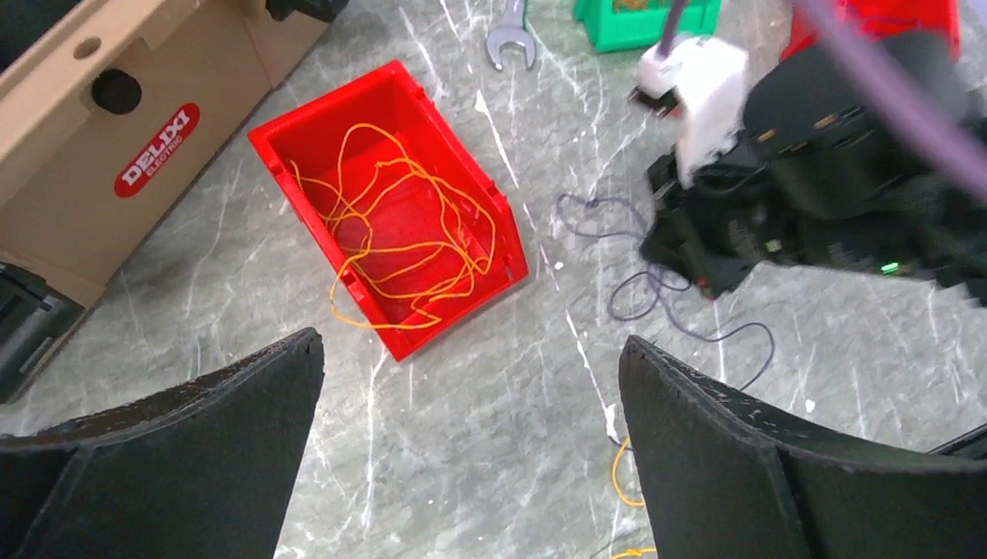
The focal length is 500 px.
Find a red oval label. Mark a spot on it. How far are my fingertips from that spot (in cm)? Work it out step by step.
Where the fingertips would meet: at (471, 341), depth ≈ 14.9 cm
Red oval label: at (176, 131), depth ≈ 33.8 cm
Forward = object depth − fingertip depth = 33.8 − 14.9 = 18.9 cm
Right of the fingertips ≈ -20.9 cm
Down from the fingertips ≈ -12.0 cm
Straight-line distance = √(forward² + right² + down²) = √(18.9² + (-20.9)² + (-12.0)²) = 30.6 cm
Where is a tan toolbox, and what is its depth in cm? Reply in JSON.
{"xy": [100, 165], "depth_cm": 29.4}
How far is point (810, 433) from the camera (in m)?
0.08
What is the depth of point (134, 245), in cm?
36.3
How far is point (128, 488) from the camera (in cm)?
6.9
